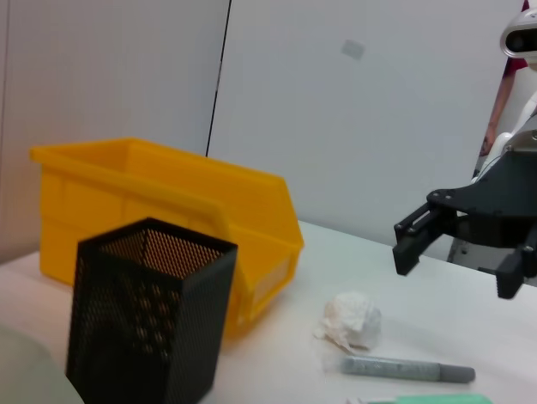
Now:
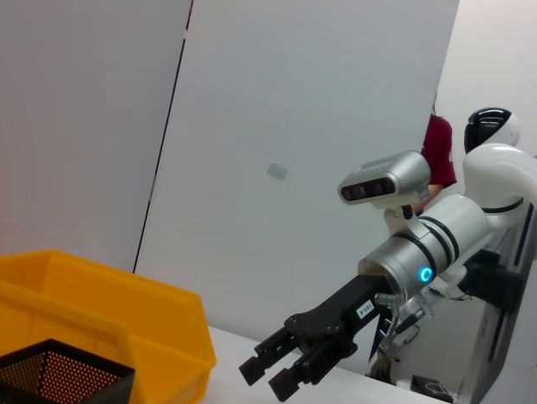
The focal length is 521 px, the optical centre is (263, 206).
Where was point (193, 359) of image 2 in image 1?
[280, 242]
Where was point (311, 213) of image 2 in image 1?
[391, 94]
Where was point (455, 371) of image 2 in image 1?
hidden
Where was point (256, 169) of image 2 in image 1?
[330, 48]
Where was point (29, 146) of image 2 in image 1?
[97, 27]
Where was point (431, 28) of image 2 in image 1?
out of view
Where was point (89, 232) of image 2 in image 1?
[161, 122]
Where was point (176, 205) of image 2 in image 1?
[244, 92]
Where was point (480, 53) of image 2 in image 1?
out of view
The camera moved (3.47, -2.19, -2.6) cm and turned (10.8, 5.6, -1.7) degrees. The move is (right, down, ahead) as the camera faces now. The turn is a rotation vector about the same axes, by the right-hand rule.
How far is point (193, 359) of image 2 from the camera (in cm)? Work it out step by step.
Same point in image 1: (280, 242)
Lens distortion: small
With the camera's turn undone = (280, 242) rotated by (-10.8, -5.6, 1.7) degrees = (226, 343)
Parallax in x = 226 − 193 = 33 px
Pixels from centre = 226 − 263 = -37 px
Depth = (focal length × move right − pixels from centre × move ahead) ÷ parallax = (521 × 3.47 − (-37) × (-2.6)) ÷ 33 = (1807.87 − 96.2) ÷ 33 = 1711.67 ÷ 33 = 51.9 cm
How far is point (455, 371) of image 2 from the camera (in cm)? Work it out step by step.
Same point in image 1: hidden, so can't triangulate
Estimated depth ≈ 225.2 cm
